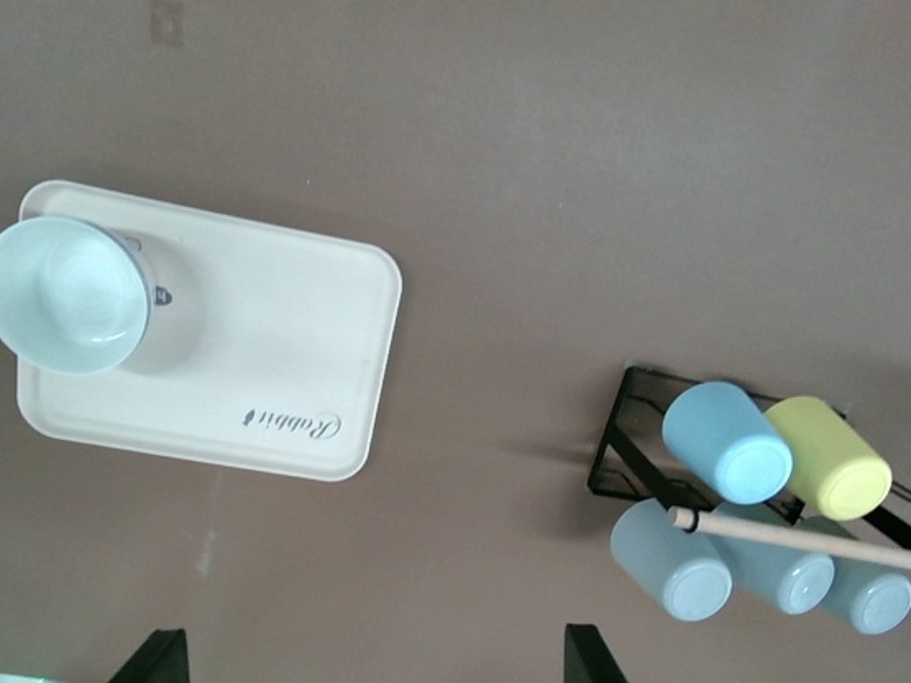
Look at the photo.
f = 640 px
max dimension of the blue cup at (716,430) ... 10.0 cm
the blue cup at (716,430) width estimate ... 6.6 cm
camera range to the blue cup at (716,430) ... 46.8 cm
